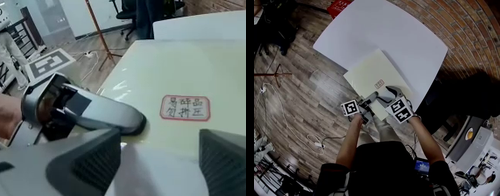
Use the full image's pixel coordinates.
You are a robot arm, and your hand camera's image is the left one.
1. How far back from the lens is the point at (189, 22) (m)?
0.394
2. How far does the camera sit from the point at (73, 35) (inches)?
122.1
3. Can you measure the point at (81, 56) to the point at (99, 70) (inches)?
30.6
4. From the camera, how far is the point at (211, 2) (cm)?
84.6
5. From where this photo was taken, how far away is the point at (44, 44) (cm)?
354.7
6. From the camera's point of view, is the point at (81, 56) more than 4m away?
No
